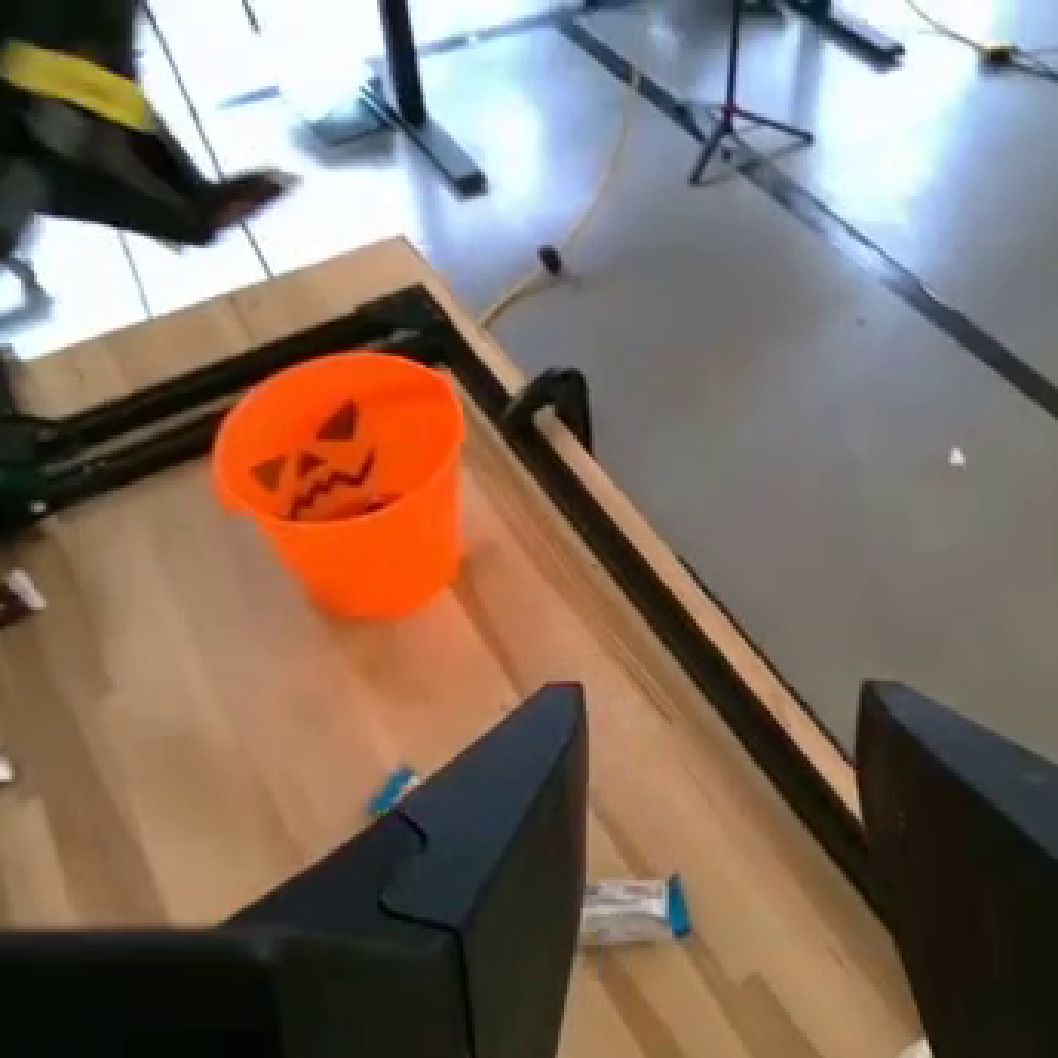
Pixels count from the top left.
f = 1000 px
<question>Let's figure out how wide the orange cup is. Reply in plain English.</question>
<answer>roughly 139 mm</answer>
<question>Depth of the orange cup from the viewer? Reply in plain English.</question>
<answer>671 mm, roughly.</answer>
